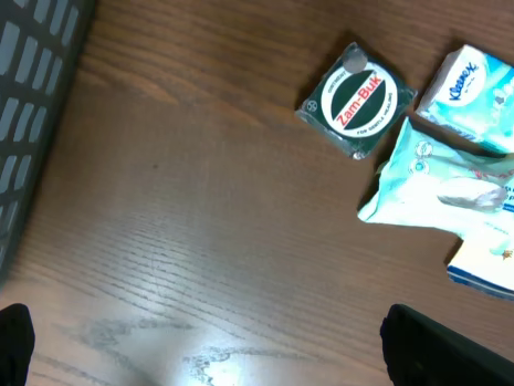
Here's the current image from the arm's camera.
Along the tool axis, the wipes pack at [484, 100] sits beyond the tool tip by 0.19 meters.
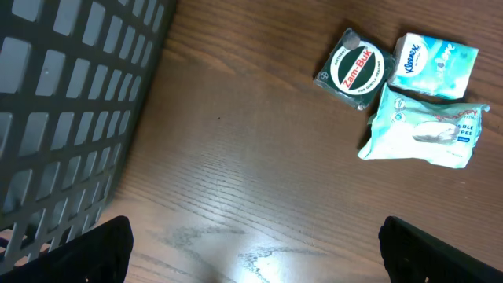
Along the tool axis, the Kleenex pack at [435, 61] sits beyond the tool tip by 0.20 meters.
